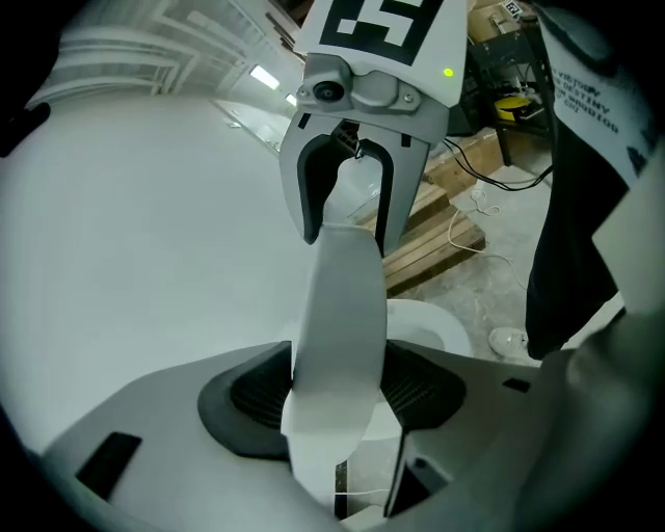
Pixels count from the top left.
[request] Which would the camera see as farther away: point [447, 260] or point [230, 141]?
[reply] point [230, 141]
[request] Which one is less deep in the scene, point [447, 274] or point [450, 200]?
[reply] point [447, 274]
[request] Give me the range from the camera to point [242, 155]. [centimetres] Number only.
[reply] 119.6
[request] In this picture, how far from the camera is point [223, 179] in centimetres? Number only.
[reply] 88.6
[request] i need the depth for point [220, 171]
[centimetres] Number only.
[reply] 88.6
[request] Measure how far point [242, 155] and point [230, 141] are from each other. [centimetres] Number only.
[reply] 22.2
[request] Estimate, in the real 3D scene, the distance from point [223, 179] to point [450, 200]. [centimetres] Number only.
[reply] 170.1
